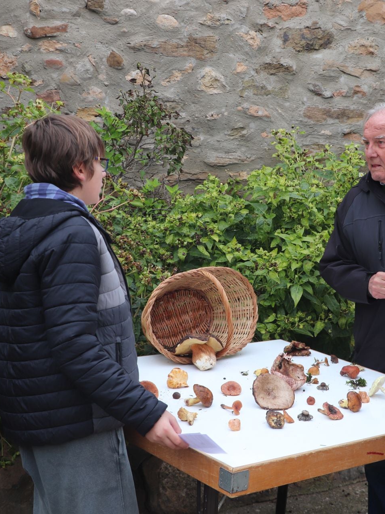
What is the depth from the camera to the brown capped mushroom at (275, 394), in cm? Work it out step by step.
Opposite edges: (252, 391), (293, 391)
Real size across the view ≈ 13.4 cm
Size in pixels = 293 − 252 = 41 px
Focal length ≈ 640 px
Distance = focal length × real size ÷ size in pixels = 640 × 13.4 ÷ 41 = 209.2 cm
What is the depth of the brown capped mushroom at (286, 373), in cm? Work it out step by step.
Opposite edges: (275, 359), (304, 383)
Real size across the view ≈ 14.0 cm
Size in pixels = √((304 − 275)² + (383 − 359)²) = 38 px
Distance = focal length × real size ÷ size in pixels = 640 × 14.0 ÷ 38 = 235.8 cm
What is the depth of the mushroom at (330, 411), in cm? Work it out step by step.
Opposite edges: (322, 405), (342, 418)
Real size across the view ≈ 7.5 cm
Size in pixels = √((342 − 322)² + (418 − 405)²) = 24 px
Distance = focal length × real size ÷ size in pixels = 640 × 7.5 ÷ 24 = 200.0 cm
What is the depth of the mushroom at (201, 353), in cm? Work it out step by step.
Opposite edges: (178, 342), (215, 364)
Real size across the view ≈ 16.4 cm
Size in pixels = √((215 − 178)² + (364 − 342)²) = 43 px
Distance = focal length × real size ÷ size in pixels = 640 × 16.4 ÷ 43 = 244.1 cm
